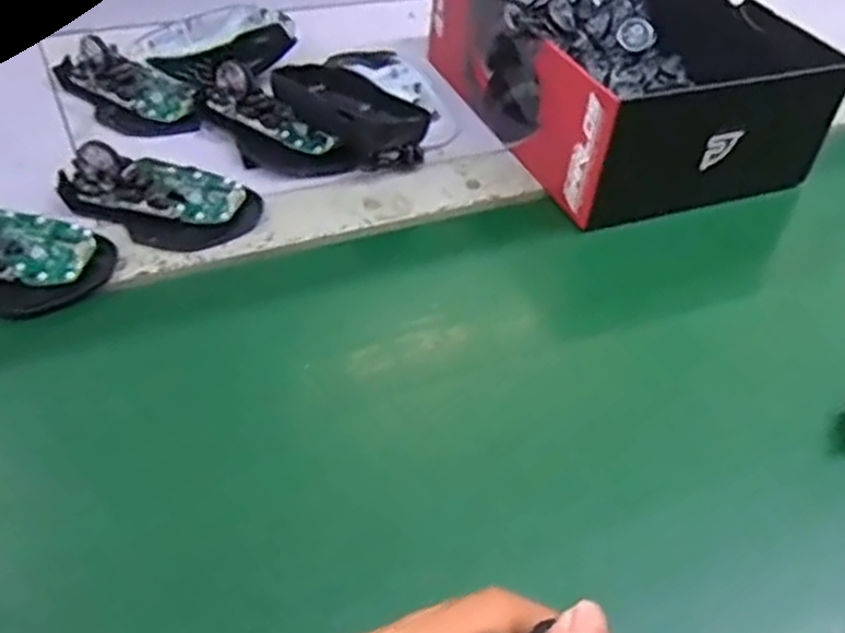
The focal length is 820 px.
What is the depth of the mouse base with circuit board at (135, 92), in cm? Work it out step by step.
Edge pixels: (64, 57), (198, 129)
Actual size ≈ 10.3 cm
Apparent size = √((198 − 64)² + (129 − 57)²) = 152 px
Depth = focal length × actual size ÷ apparent size = 820 × 10.3 ÷ 152 = 55.6 cm
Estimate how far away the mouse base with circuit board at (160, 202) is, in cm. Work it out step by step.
Edge pixels: (58, 172), (254, 227)
Actual size ≈ 11.9 cm
Apparent size = √((254 − 58)² + (227 − 172)²) = 204 px
Depth = focal length × actual size ÷ apparent size = 820 × 11.9 ÷ 204 = 47.8 cm
